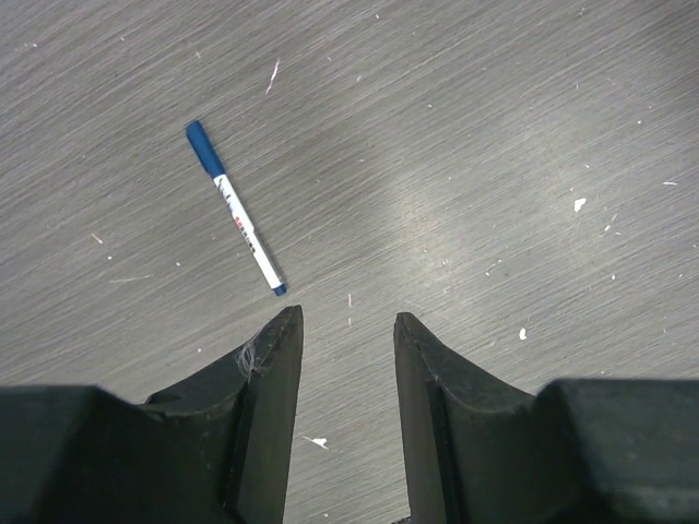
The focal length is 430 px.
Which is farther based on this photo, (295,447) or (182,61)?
(295,447)

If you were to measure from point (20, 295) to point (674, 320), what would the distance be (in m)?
0.523

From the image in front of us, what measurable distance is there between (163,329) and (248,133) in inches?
6.76

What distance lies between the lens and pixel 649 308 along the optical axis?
325mm

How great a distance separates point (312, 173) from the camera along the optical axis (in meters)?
0.317

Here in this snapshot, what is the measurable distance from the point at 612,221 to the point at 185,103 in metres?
0.326

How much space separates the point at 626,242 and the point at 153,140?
36.1 cm

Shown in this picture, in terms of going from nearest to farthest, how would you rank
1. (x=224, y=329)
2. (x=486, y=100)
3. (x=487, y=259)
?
(x=486, y=100), (x=487, y=259), (x=224, y=329)

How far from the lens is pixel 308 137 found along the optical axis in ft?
1.022

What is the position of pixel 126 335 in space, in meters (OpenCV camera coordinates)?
(-0.185, 0.059, 0.351)

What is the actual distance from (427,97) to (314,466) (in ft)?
1.024

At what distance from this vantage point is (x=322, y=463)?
366 millimetres

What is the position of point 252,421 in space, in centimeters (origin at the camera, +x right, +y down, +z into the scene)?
(-1.7, 2.8, 7.6)

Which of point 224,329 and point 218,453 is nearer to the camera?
point 218,453

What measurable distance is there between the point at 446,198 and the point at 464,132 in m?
0.048

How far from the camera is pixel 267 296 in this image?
0.338 metres

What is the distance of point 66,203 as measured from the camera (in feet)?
1.084

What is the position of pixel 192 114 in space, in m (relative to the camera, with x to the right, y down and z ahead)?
(-0.115, -0.110, 0.312)

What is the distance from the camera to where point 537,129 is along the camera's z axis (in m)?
0.303

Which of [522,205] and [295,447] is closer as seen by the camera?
[522,205]

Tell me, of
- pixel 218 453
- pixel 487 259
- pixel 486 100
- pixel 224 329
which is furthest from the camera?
pixel 224 329

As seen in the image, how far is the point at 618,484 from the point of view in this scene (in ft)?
0.104

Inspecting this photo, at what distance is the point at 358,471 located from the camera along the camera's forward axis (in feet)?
1.201
